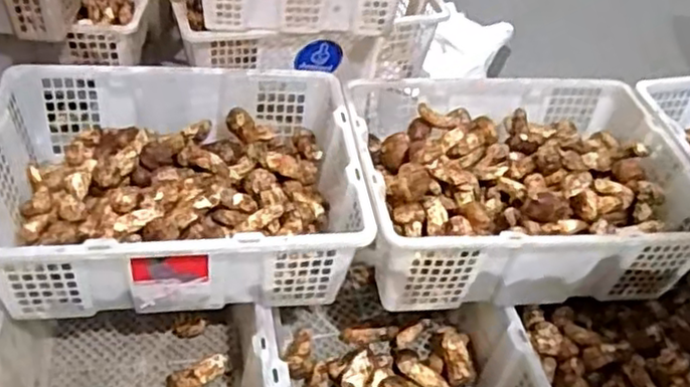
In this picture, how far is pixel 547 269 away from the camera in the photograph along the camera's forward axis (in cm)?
91.0

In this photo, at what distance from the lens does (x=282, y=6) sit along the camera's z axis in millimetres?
1068

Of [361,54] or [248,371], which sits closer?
[248,371]

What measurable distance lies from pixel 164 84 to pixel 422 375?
0.571 m

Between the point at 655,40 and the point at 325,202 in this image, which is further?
the point at 655,40

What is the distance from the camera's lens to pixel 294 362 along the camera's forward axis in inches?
40.12

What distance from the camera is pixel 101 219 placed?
89.9 centimetres

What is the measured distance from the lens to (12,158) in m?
0.890

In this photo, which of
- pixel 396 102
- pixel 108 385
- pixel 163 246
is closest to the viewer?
pixel 163 246

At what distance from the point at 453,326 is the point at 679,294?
34.1cm

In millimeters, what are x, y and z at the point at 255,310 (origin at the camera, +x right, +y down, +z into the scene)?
(-119, 156, 918)

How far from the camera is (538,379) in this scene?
911 mm

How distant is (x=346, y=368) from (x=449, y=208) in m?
0.282

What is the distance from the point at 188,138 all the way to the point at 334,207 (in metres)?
0.235

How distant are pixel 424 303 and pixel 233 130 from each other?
373 mm

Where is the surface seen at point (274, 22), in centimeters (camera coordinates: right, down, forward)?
(-11.3, -27.1, 108.9)

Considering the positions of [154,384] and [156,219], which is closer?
[156,219]

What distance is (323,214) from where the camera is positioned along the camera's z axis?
980mm

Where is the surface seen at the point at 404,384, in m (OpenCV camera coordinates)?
(0.086, 0.275, 0.990)

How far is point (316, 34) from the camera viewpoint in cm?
113.6

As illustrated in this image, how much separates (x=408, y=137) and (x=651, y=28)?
1.409 m

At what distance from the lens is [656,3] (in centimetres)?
215.1

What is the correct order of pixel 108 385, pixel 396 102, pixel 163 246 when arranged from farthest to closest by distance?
pixel 396 102, pixel 108 385, pixel 163 246
